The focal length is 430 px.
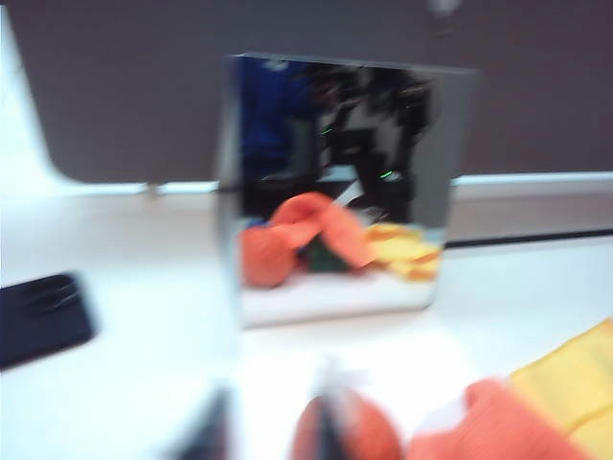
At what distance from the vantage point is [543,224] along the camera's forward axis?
0.604m

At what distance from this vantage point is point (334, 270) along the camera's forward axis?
39.7 centimetres

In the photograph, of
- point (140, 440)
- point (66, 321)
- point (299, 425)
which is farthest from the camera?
point (66, 321)

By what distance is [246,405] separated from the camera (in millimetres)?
337

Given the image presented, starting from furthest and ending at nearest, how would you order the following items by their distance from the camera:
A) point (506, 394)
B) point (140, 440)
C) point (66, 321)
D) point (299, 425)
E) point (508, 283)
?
1. point (508, 283)
2. point (66, 321)
3. point (140, 440)
4. point (299, 425)
5. point (506, 394)

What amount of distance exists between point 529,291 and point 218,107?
0.399 m

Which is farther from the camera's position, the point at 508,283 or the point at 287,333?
the point at 508,283

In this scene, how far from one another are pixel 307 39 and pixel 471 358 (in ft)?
1.158

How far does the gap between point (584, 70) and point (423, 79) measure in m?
0.380

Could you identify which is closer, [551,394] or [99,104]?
[551,394]

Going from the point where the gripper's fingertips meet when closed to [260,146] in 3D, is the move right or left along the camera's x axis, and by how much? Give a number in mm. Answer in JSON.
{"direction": "left", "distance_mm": 32}

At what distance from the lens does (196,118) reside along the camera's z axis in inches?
18.39

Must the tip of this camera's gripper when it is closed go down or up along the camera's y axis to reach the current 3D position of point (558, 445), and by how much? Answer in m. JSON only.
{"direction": "down", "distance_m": 0.086}

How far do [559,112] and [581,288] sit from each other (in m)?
0.264

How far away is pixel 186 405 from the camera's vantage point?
1.082 feet

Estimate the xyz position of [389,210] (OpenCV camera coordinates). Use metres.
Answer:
(0.066, -0.018, 0.386)

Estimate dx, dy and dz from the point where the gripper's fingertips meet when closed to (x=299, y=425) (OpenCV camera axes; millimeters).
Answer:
(-1, 87, 187)

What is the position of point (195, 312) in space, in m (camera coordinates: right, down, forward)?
(-0.108, 0.075, 0.397)

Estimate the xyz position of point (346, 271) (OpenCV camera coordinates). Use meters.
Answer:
(0.029, 0.038, 0.401)

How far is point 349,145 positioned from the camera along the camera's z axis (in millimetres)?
347

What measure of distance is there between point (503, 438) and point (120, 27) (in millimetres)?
432

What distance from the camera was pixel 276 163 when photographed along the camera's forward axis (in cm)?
33.5

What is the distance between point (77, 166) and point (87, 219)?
0.191 feet

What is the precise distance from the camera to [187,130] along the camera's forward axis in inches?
18.64

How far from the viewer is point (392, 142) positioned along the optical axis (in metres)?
0.357

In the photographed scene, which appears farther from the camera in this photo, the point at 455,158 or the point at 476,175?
the point at 476,175

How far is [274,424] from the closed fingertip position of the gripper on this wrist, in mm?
259
